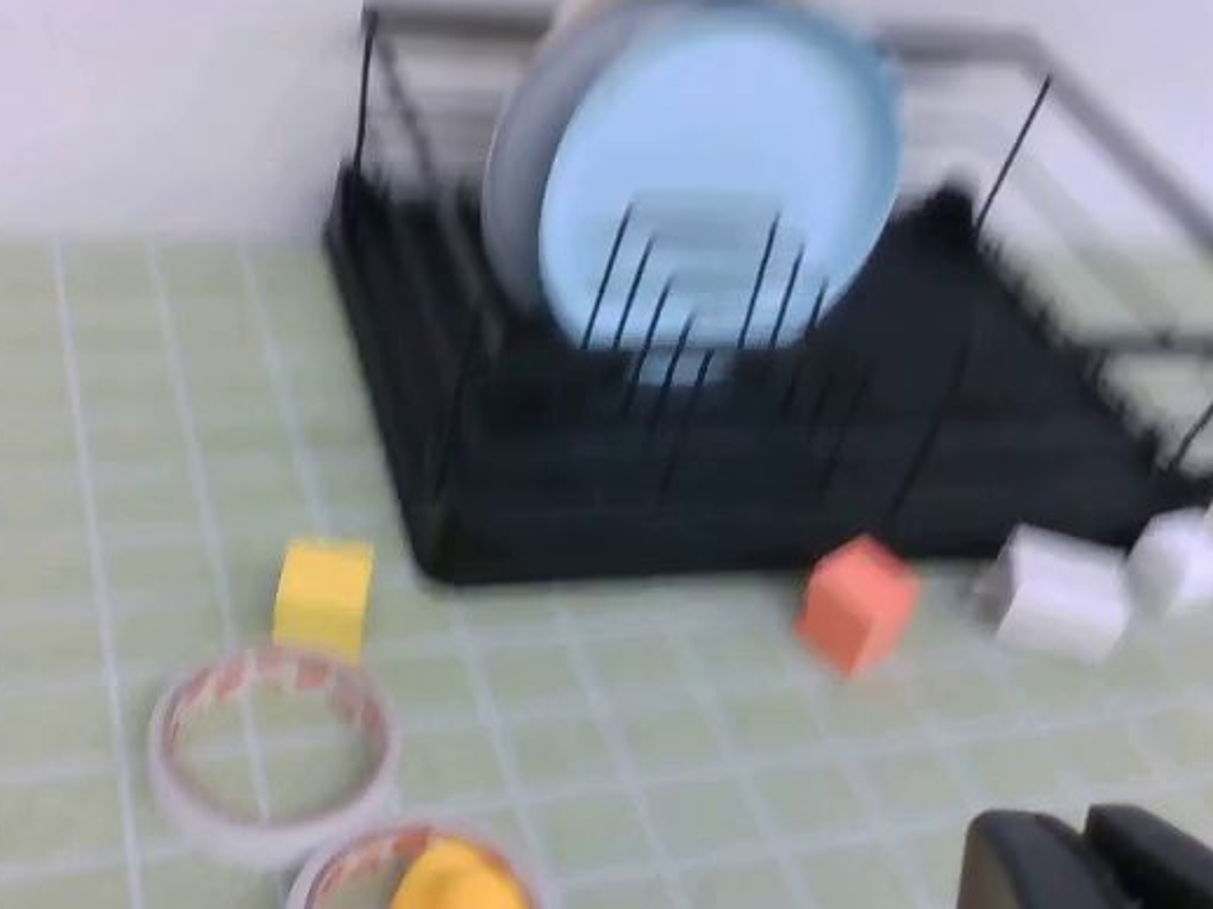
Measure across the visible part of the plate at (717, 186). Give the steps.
Actual size ≈ 17.8 cm
Opposite edges: (551, 169), (898, 169)
Size in the image = 898 − 551 = 347 px
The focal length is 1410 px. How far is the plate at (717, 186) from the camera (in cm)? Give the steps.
Distance = focal length × actual size / size in the image = 1410 × 17.8 / 347 = 72.3 cm
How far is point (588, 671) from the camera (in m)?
0.604
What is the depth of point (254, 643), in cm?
58.3
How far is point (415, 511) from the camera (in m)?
0.631
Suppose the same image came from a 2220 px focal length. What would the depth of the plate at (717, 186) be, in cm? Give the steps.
Distance = focal length × actual size / size in the image = 2220 × 17.8 / 347 = 113.9 cm
